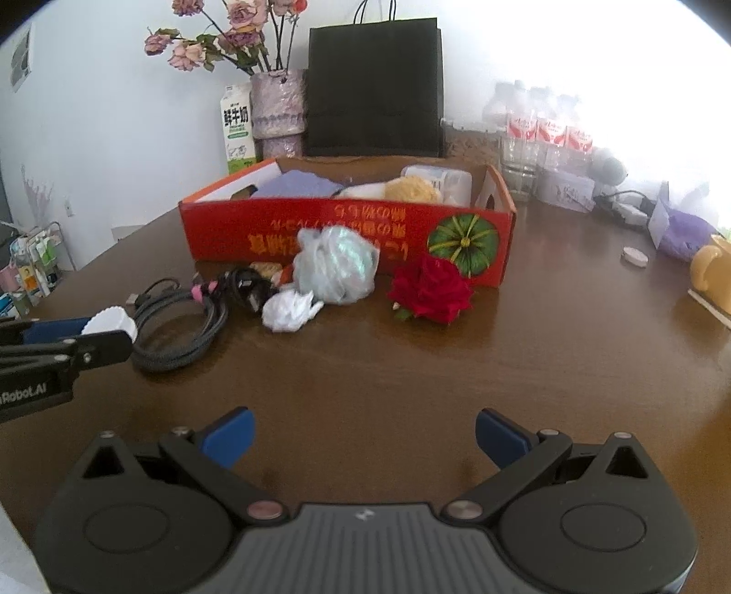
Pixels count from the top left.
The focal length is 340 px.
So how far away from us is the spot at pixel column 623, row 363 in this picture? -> ~20.4 centimeters.
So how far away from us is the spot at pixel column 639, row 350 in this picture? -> ~21.3 centimeters.
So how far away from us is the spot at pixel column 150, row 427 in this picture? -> ~17.4 centimeters.
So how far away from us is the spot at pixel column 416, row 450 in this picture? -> ~16.5 centimeters.
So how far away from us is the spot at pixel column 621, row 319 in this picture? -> ~24.5 centimeters.
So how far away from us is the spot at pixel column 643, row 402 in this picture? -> ~17.3 centimeters.
